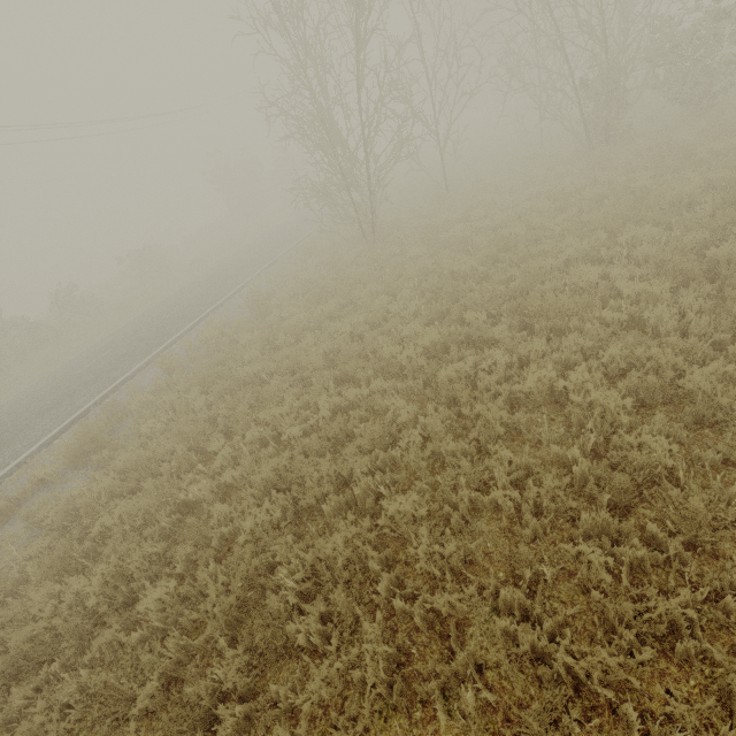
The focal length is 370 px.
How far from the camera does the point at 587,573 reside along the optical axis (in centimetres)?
349

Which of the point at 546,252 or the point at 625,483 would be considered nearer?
the point at 625,483

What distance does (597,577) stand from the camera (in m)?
3.38

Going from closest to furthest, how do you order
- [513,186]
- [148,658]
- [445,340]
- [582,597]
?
[582,597] < [148,658] < [445,340] < [513,186]

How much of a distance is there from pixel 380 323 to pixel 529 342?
3.91 meters

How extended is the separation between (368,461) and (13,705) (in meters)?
4.97

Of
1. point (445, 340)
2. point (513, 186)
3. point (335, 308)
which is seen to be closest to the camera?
point (445, 340)

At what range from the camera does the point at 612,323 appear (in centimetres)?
621

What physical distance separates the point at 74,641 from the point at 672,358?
8445mm

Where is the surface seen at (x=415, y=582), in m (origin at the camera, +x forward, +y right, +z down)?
(3.98, 0.52, 2.32)

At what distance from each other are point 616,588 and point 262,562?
3.94 metres

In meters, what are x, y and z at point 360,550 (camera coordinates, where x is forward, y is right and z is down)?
(4.22, -0.09, 2.09)

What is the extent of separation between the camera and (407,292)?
33.0 ft

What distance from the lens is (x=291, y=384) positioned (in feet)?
27.9

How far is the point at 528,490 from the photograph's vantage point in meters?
3.97

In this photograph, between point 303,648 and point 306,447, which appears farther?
point 306,447

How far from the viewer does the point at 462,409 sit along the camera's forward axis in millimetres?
5141

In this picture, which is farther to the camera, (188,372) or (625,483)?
(188,372)

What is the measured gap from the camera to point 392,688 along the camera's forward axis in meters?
3.38

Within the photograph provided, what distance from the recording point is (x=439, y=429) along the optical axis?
17.1ft

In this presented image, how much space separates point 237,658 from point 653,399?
5832 millimetres

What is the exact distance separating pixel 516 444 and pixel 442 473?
1.13 meters

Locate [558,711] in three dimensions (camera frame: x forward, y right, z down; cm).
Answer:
(282, 146, 263)
